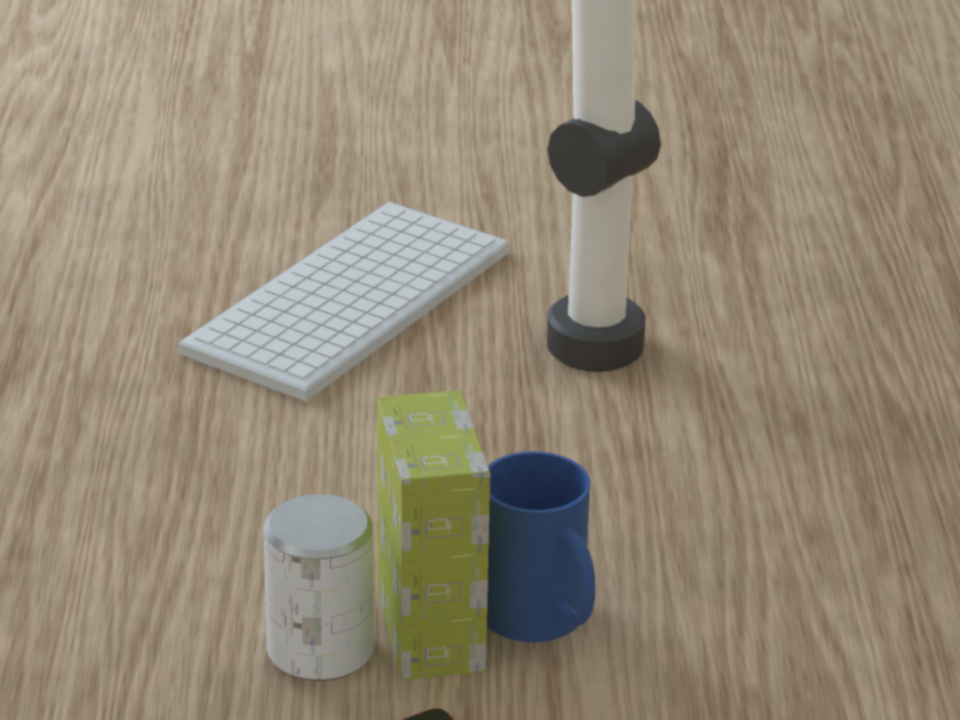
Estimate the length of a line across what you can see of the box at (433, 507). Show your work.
True span: about 19.5 cm
Opposite edges: (433, 392), (433, 676)
Span in the image = 676 - 392 = 284 px
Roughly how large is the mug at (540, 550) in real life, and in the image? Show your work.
True span: about 13.2 cm
Opposite edges: (540, 641), (542, 452)
Span in the image = sqrt((542 - 540)^2 + (641 - 452)^2) = 189 px
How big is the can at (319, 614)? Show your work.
True span: about 12.7 cm
Opposite edges: (317, 494), (321, 680)
Span in the image = sqrt((321 - 317)^2 + (680 - 494)^2) = 186 px
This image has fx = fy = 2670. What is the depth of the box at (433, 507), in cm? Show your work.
Distance = focal length * true span / span in the image = 2670 * 19.5 / 284 = 183.3 cm
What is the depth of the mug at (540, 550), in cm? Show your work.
Distance = focal length * true span / span in the image = 2670 * 13.2 / 189 = 186.5 cm
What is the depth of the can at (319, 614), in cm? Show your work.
Distance = focal length * true span / span in the image = 2670 * 12.7 / 186 = 182.3 cm
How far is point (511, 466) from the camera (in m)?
1.878
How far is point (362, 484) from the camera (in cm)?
203.8
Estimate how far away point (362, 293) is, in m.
2.254
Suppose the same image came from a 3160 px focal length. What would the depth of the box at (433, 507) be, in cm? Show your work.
Distance = focal length * true span / span in the image = 3160 * 19.5 / 284 = 217.0 cm
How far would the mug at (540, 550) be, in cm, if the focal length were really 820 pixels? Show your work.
Distance = focal length * true span / span in the image = 820 * 13.2 / 189 = 57.3 cm
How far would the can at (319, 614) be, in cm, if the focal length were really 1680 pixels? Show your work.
Distance = focal length * true span / span in the image = 1680 * 12.7 / 186 = 114.7 cm
